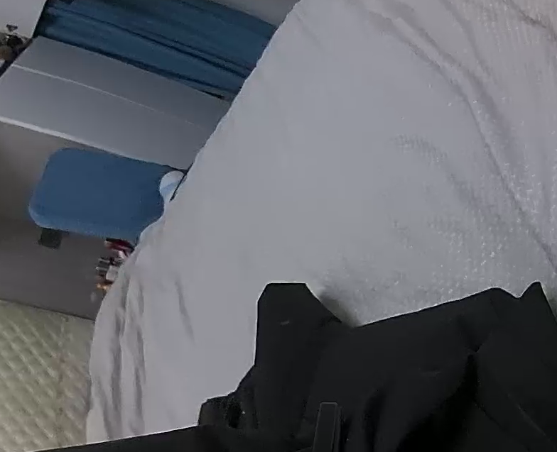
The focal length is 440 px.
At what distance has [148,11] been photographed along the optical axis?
178.6cm

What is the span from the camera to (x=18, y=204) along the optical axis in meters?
1.49

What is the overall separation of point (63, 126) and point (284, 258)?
50.37 inches

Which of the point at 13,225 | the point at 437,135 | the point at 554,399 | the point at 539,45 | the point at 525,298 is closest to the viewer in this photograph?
the point at 554,399

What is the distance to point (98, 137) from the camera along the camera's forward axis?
1.44 m

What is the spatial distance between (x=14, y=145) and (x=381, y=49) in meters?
1.39

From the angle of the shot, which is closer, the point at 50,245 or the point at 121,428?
the point at 121,428

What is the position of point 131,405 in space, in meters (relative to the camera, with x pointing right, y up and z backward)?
(-0.314, -0.352, -0.811)

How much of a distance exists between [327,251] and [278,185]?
15.4cm

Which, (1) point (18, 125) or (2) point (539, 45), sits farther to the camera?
(1) point (18, 125)

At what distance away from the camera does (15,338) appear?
120.0 centimetres

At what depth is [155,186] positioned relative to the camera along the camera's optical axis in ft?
4.50

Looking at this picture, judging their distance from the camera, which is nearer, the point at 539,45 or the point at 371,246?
the point at 539,45

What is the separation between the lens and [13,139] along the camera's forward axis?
1303 millimetres

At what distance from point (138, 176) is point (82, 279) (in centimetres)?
47.7

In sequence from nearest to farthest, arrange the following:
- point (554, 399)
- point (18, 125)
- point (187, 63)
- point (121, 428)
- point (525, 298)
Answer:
point (554, 399) < point (525, 298) < point (121, 428) < point (18, 125) < point (187, 63)

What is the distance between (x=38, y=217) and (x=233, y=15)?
131.8cm

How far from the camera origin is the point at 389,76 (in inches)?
14.22

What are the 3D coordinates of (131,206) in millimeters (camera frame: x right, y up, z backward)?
(-447, 72, -1275)

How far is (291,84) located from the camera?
1.849 feet

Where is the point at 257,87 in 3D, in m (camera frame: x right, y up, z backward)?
(-0.039, 0.227, -0.690)

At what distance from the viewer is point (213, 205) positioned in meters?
0.69

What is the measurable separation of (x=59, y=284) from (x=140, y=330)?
2.414 feet
